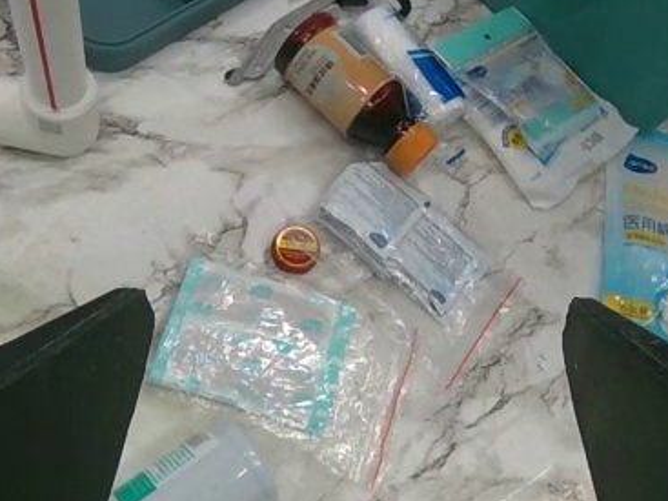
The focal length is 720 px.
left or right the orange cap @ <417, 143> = right
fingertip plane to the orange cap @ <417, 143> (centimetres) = 21.1
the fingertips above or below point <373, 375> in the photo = above
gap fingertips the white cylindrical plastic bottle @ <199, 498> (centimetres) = 17.7
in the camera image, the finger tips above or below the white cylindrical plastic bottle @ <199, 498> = above
